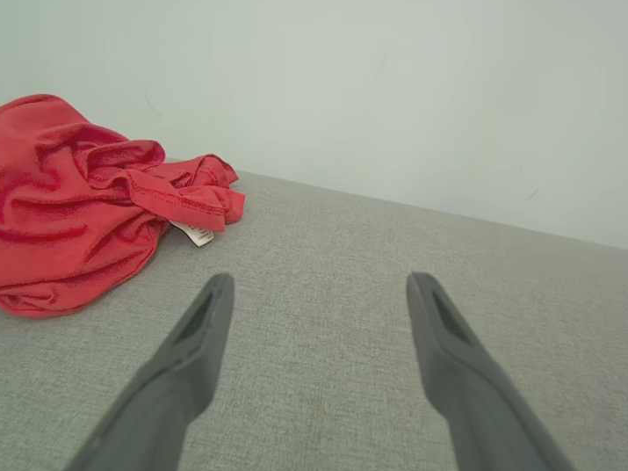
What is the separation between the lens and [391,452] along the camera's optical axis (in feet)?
0.654

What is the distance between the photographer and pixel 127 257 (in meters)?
0.278

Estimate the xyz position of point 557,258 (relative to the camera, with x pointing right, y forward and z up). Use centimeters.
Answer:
(23.6, 41.0, -2.3)

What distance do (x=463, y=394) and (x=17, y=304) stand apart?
0.253 metres

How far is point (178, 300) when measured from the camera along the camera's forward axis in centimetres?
27.0

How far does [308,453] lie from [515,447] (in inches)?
6.14

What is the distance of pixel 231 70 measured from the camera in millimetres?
614

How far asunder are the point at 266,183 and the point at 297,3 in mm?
261

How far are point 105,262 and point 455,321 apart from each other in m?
0.236

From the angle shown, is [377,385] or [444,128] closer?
[377,385]

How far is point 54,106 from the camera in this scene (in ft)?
1.060

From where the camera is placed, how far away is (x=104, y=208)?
278 millimetres

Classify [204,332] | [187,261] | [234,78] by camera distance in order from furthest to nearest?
1. [234,78]
2. [187,261]
3. [204,332]

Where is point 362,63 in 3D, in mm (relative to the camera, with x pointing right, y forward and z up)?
(66, 596, 230)

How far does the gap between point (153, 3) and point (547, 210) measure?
63.5 centimetres

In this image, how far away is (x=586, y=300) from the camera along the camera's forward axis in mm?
342

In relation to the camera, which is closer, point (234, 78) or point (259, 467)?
point (259, 467)

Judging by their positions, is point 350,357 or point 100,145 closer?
point 350,357

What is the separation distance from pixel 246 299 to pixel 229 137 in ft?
1.394

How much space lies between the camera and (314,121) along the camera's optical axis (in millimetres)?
631

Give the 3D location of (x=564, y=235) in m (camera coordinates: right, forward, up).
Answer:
(0.394, 0.667, 0.000)

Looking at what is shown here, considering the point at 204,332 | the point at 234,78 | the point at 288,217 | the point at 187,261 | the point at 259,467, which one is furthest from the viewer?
the point at 234,78

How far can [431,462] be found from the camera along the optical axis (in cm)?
19.7
